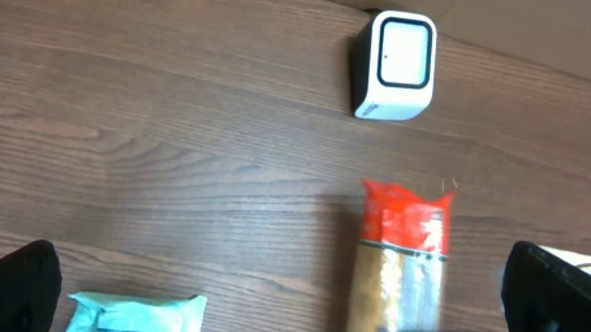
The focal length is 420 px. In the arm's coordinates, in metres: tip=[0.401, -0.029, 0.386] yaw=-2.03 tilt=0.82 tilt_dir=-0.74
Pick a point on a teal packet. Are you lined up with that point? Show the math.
Teal packet: pixel (119, 322)
Where the gripper would land if lowered vertically: (171, 257)
Offset right in the picture ≈ -0.046 m
Offset up in the picture ≈ -0.060 m
Picture right, in the arm's axes = (cos(yaw), sin(yaw)) = (cos(-2.03), sin(-2.03)) = (-0.443, -0.896)
Picture up, in the arm's axes = (-sin(yaw), cos(yaw)) = (0.896, -0.443)
Move = offset right × picture right + offset up × picture up = -0.046 × (-0.443, -0.896) + (-0.060) × (0.896, -0.443) = (-0.033, 0.068) m
New position = tip + move = (0.401, -0.029) + (-0.033, 0.068) = (0.368, 0.039) m
Length of the move = √((-0.033)² + 0.068²) = 0.076 m
Lined up (within 0.02 m)? 0.076 ≥ 0.02, so no
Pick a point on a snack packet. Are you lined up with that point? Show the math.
Snack packet: pixel (405, 236)
Where the gripper would land if lowered vertically: (171, 257)
Offset right in the picture ≈ 0.222 m
Offset up in the picture ≈ 0.022 m
Picture right, in the arm's axes = (cos(yaw), sin(yaw)) = (cos(-2.03), sin(-2.03)) = (-0.443, -0.896)
Picture up, in the arm's axes = (-sin(yaw), cos(yaw)) = (0.896, -0.443)
Move = offset right × picture right + offset up × picture up = 0.222 × (-0.443, -0.896) + 0.022 × (0.896, -0.443) = (-0.079, -0.209) m
New position = tip + move = (0.401, -0.029) + (-0.079, -0.209) = (0.322, -0.238) m
Length of the move = √((-0.079)² + (-0.209)²) = 0.223 m
Lined up (within 0.02 m)? 0.223 ≥ 0.02, so no
